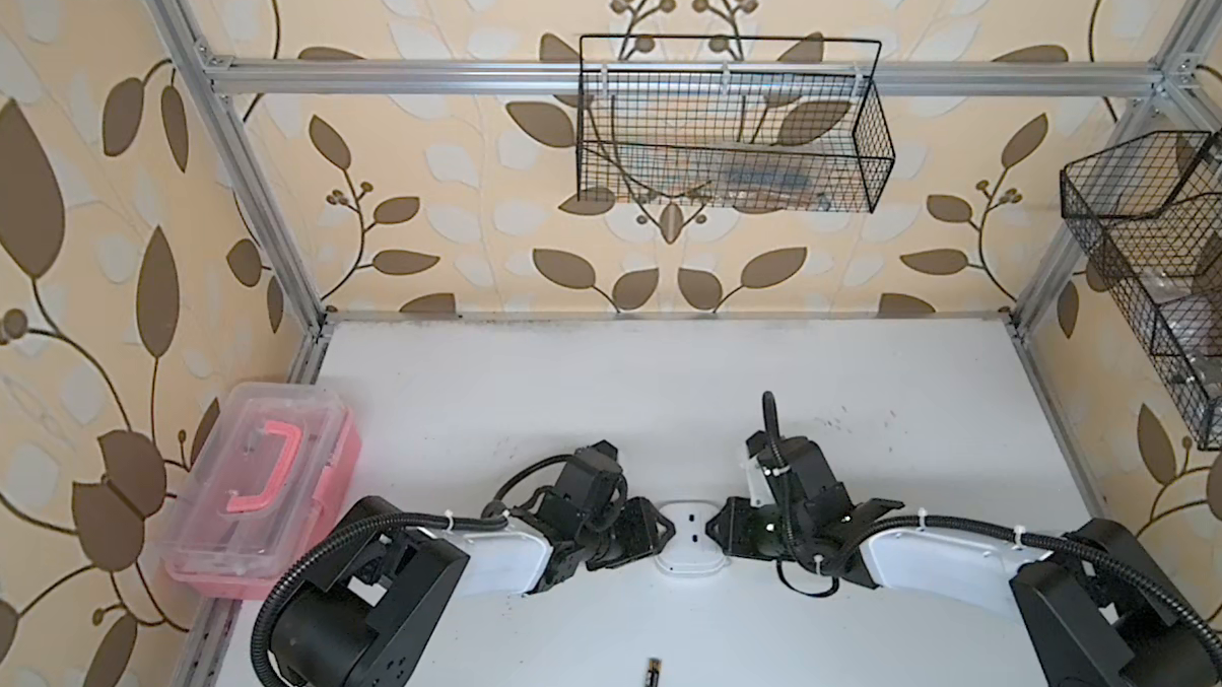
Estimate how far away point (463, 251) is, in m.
1.172
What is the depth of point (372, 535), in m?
0.525
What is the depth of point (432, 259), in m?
1.177
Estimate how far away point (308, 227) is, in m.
1.140
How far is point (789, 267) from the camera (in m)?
1.192
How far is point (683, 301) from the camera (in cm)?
124.4
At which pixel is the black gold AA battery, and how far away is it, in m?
(654, 678), 0.853 m
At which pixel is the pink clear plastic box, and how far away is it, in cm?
(278, 463), 91.2 cm
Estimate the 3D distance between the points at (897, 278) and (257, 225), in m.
0.987
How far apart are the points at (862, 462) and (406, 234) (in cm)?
75.7
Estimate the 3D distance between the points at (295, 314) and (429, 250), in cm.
26.4
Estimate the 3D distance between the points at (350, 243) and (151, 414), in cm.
40.8
